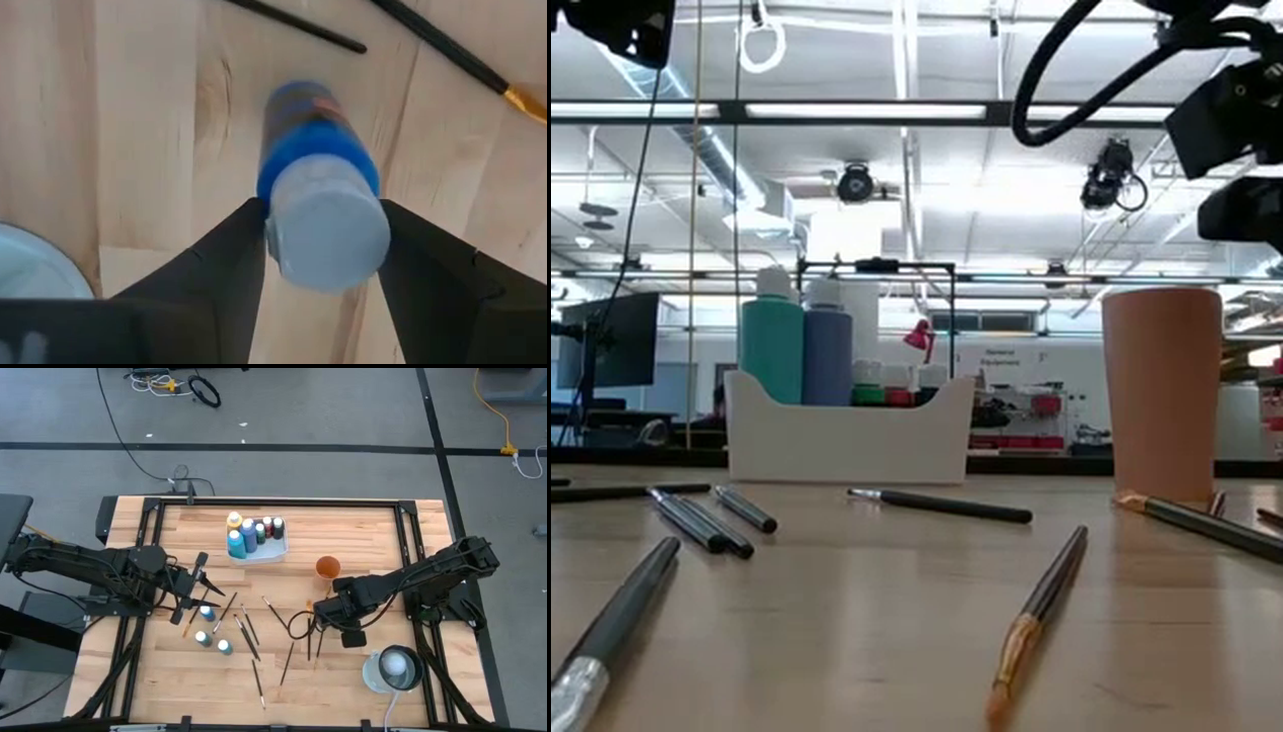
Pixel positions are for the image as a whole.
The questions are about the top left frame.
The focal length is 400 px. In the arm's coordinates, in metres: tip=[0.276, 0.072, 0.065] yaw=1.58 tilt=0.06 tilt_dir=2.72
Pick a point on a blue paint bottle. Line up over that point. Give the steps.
Blue paint bottle: at (316, 189)
Going straight down, the gripper lands at: (326, 233)
Gap right in the picture ≈ -0.005 m
Gap up in the picture ≈ 0.022 m
Picture right, in the arm's axes = (cos(yaw), sin(yaw)) = (cos(1.58), sin(1.58)) = (-0.009, 1.000)
Picture up, in the arm's axes = (-sin(yaw), cos(yaw)) = (-1.000, -0.009)
Move = gap right × picture right + gap up × picture up = -0.005 × (-0.009, 1.000) + 0.022 × (-1.000, -0.009) = (-0.022, -0.005) m
Goal = tip + move = (0.276, 0.072) + (-0.022, -0.005) = (0.254, 0.067) m
Distance to move = √((-0.022)² + (-0.005)²) = 0.023 m
Lined up already (within 0.02 m)? 0.023 ≥ 0.02, so no
